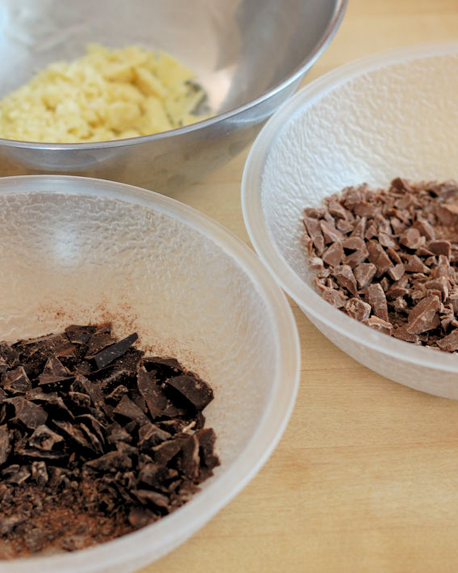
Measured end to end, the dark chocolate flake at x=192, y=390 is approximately 0.018 m.
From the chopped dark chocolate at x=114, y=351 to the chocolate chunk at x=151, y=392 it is 0.026 m.
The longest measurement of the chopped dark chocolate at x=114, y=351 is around 0.020 m.
